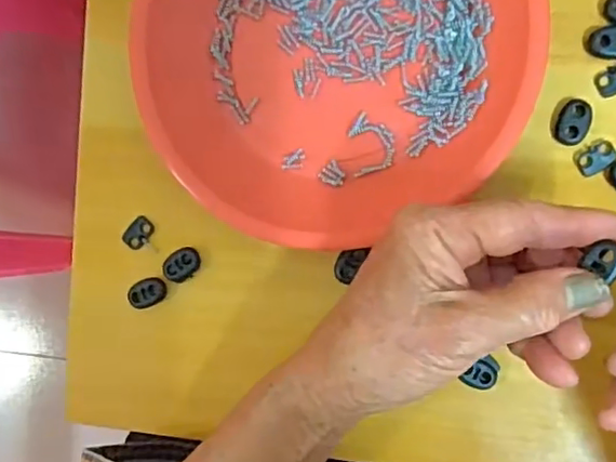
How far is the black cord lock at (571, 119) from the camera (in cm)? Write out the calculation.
Opposite edges: (571, 98), (571, 147)
Actual size ≈ 2.4 cm
Size in the image = 147 - 98 = 49 px
Focal length ≈ 620 px
Depth = focal length × actual size / size in the image = 620 × 2.4 / 49 = 30.4 cm
